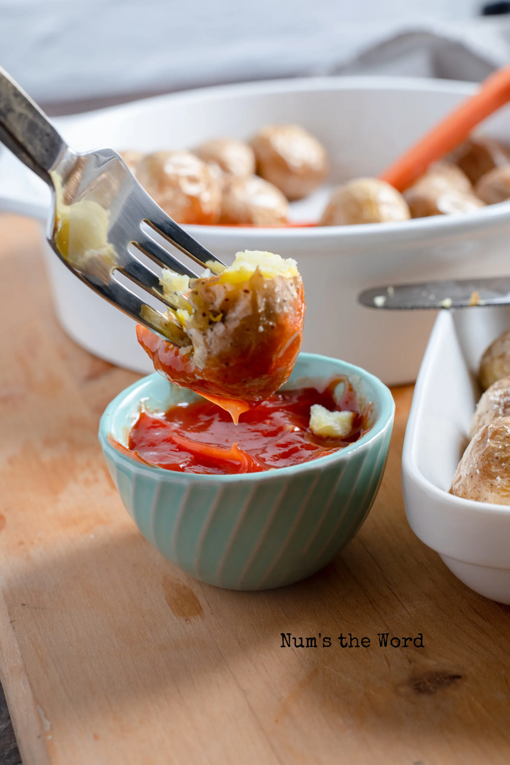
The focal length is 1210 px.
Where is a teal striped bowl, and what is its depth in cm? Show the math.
Position in the image: (253, 503)
Endpoints: (125, 503), (379, 482)
Size in the image = √((379 - 125)² + (503 - 482)²) = 255 px
Actual size ≈ 6.9 cm
Depth = focal length · actual size / size in the image = 1210 · 6.9 / 255 = 32.7 cm
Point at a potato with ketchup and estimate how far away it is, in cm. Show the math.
Position in the image: (233, 331)
Endpoints: (181, 385), (294, 261)
Size in the image = √((294 - 181)² + (385 - 261)²) = 168 px
Actual size ≈ 4.3 cm
Depth = focal length · actual size / size in the image = 1210 · 4.3 / 168 = 31.0 cm
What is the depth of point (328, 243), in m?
0.42
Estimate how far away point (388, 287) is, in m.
0.43
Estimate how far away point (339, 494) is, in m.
0.33
